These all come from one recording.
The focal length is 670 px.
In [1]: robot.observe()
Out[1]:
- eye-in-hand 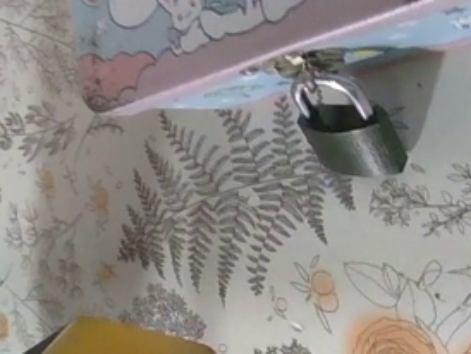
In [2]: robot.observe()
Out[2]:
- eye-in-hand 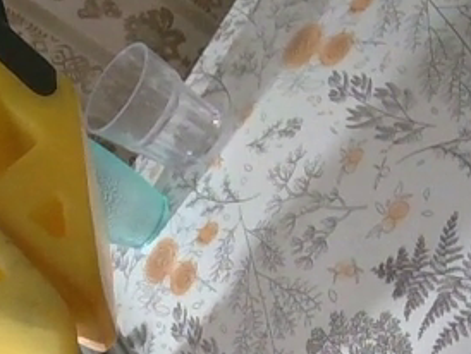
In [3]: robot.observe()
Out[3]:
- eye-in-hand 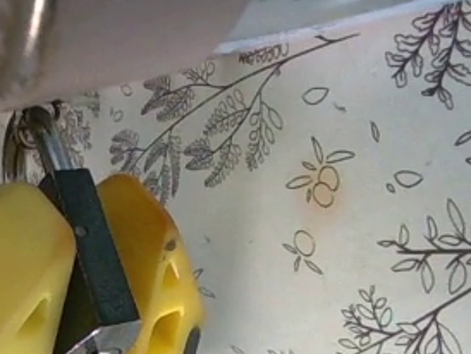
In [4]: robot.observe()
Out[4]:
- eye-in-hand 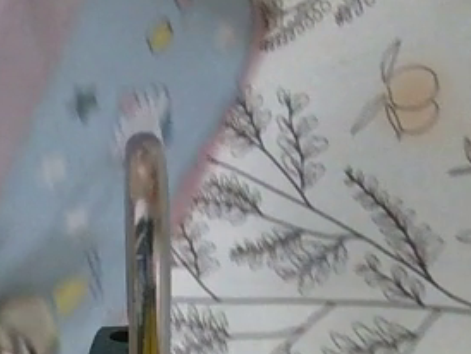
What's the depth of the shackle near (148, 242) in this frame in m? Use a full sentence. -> The estimated depth of the shackle near (148, 242) from the camera is 0.080 m.
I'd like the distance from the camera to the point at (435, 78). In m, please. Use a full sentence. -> The distance from the camera to the point at (435, 78) is 0.138 m.
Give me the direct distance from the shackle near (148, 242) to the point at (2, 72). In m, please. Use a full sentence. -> The point at (2, 72) lies at a distance from the shackle near (148, 242) of about 0.039 m.
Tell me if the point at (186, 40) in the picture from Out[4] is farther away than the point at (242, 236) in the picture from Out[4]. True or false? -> False.
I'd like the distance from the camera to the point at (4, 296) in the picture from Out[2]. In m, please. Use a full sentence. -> The photo places the point at (4, 296) in the picture from Out[2] at a depth of 0.080 m.
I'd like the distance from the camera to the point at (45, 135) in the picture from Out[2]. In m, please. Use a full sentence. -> The point at (45, 135) in the picture from Out[2] appears at a camera distance of 0.096 m.
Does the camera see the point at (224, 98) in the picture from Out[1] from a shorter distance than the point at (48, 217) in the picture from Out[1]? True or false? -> True.
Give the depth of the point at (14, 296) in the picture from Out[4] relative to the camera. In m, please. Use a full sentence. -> Judging by eye, the point at (14, 296) in the picture from Out[4] is 0.121 m from the camera.
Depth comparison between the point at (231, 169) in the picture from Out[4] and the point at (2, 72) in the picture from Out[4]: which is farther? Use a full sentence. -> Of the point at (231, 169) in the picture from Out[4] and the point at (2, 72) in the picture from Out[4], the one sitting further away is the point at (231, 169) in the picture from Out[4].
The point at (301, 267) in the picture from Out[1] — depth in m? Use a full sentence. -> Along the camera's viewing axis, the point at (301, 267) in the picture from Out[1] is 0.288 m out.
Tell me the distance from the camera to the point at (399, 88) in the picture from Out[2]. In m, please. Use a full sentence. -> Along the camera's viewing axis, the point at (399, 88) in the picture from Out[2] is 0.442 m out.
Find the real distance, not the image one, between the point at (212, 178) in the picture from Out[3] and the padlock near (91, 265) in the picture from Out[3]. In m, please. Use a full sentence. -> The vector from the point at (212, 178) in the picture from Out[3] to the padlock near (91, 265) in the picture from Out[3] has a length of 0.064 m.
